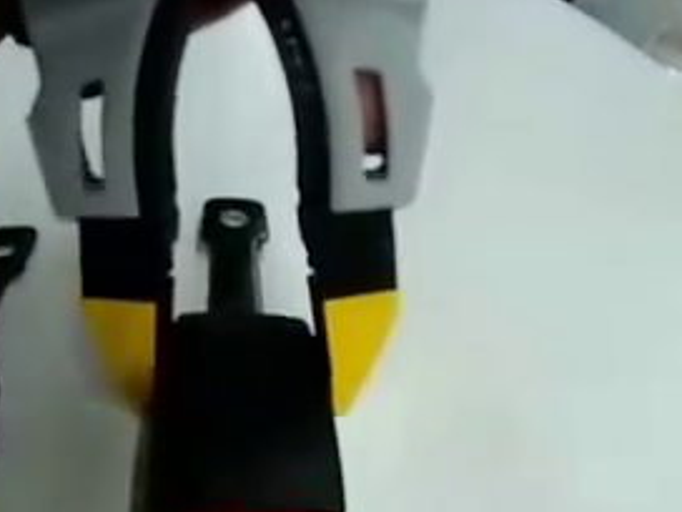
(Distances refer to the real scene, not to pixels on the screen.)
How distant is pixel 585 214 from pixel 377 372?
21.9cm

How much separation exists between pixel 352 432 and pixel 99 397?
88mm

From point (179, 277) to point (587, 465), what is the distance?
0.183 metres

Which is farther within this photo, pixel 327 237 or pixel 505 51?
pixel 505 51

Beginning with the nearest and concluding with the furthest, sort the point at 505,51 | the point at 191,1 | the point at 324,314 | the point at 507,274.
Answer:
the point at 191,1
the point at 324,314
the point at 507,274
the point at 505,51

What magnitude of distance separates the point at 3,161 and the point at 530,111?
41.3 centimetres

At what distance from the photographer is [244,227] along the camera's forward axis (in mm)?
225

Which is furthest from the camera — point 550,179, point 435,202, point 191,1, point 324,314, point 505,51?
point 505,51

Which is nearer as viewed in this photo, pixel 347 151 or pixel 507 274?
pixel 347 151

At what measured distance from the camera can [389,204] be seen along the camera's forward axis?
0.427 ft

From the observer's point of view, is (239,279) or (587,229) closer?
(239,279)

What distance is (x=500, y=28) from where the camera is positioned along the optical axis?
0.705 meters

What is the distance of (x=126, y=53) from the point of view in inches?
4.14

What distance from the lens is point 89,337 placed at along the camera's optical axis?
0.178 metres

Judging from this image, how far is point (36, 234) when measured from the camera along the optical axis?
20.8cm

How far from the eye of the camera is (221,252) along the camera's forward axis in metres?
0.208

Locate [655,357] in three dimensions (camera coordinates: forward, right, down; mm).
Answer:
(246, 171, 41)

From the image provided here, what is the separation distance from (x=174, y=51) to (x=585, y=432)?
200 millimetres

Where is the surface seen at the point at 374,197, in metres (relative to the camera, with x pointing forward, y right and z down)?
(0.129, 0.008, -0.014)

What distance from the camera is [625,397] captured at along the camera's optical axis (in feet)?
0.718

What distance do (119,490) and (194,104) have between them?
10.19 inches

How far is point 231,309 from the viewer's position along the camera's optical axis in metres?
0.178

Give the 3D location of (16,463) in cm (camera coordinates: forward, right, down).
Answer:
(13.5, -10.2, 6.2)
